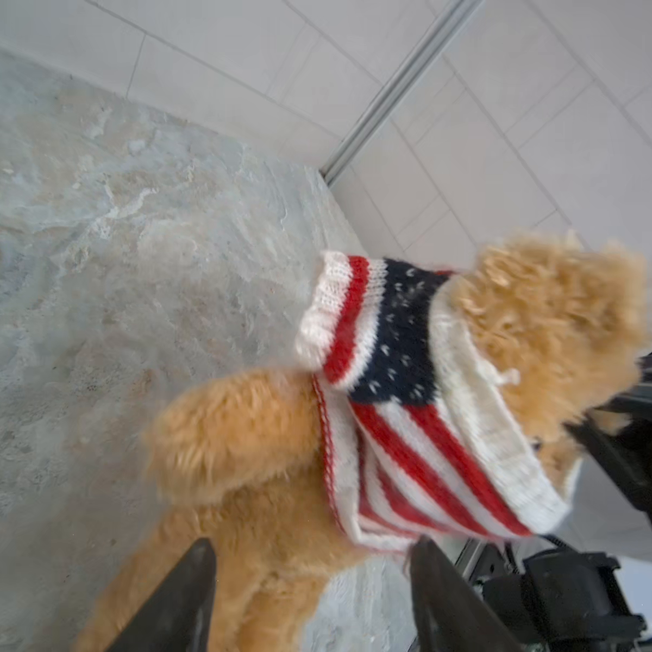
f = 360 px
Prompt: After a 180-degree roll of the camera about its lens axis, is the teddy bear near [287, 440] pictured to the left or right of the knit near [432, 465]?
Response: Right

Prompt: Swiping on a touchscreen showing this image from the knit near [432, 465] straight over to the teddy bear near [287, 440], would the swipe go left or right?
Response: Left

